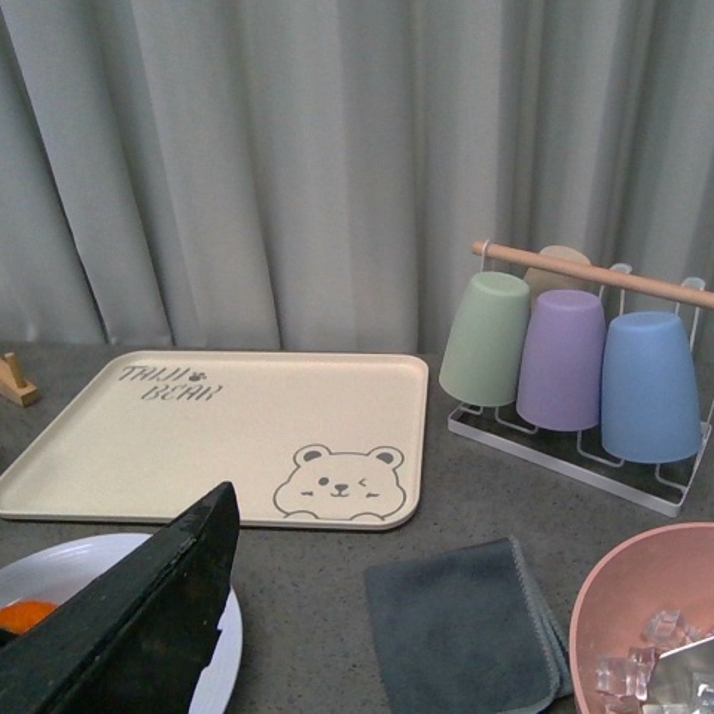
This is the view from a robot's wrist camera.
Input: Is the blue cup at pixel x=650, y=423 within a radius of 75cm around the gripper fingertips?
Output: yep
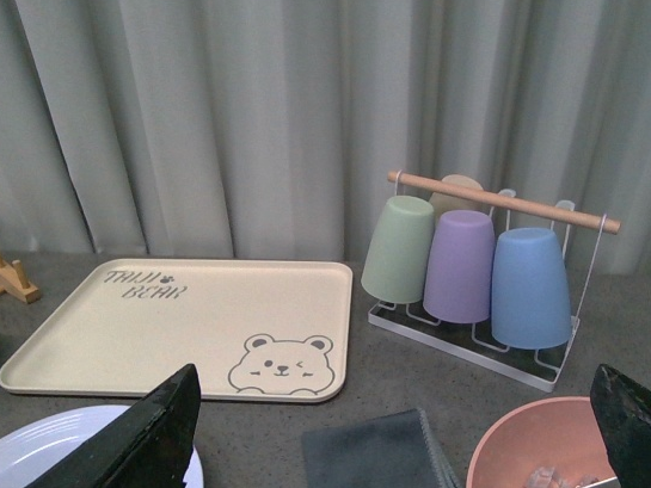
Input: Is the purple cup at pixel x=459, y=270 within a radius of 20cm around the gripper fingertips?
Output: nope
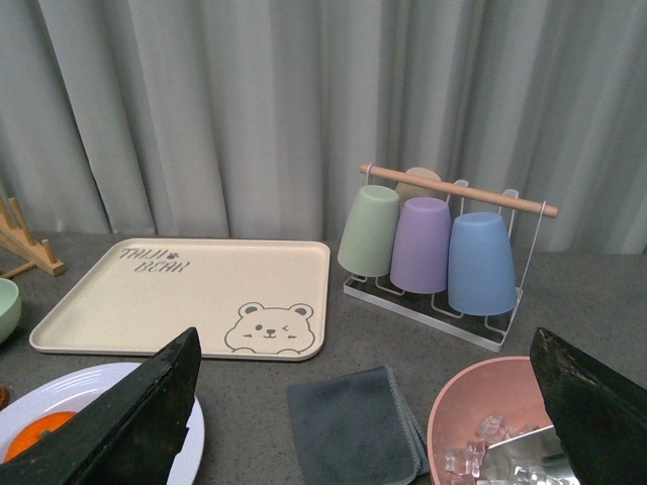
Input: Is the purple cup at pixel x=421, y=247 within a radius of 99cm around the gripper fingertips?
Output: yep
